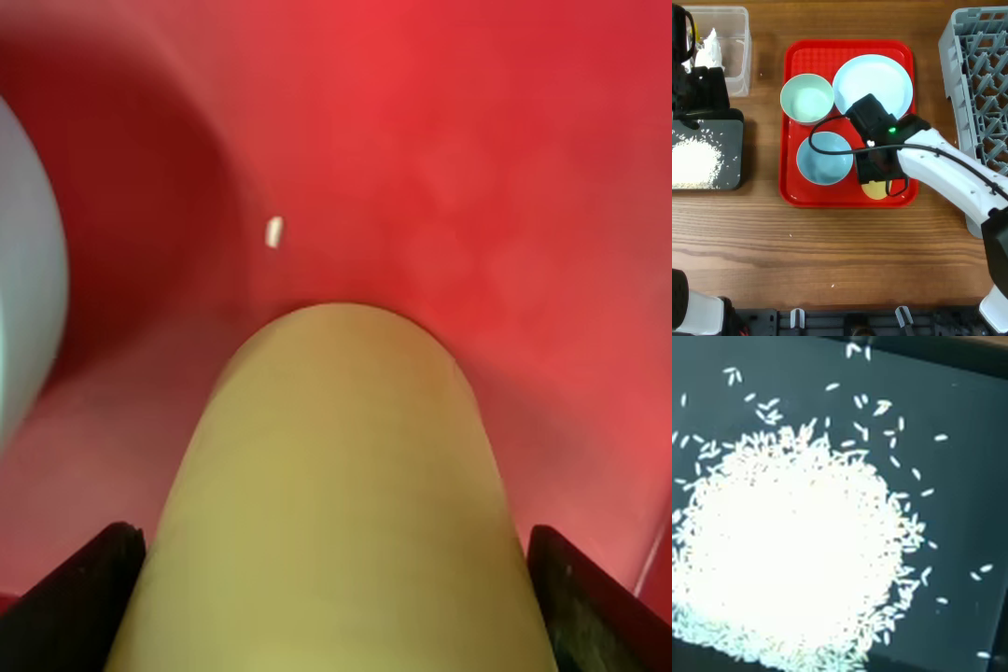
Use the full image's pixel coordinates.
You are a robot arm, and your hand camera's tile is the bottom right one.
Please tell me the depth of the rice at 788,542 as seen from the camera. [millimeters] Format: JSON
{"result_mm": 329}
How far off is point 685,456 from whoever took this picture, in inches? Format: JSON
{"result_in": 13.2}
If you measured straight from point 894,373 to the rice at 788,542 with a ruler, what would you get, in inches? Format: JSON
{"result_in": 3.9}
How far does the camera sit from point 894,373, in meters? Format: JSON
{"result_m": 0.309}
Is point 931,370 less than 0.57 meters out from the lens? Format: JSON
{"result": true}
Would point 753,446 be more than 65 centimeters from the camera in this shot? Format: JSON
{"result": false}
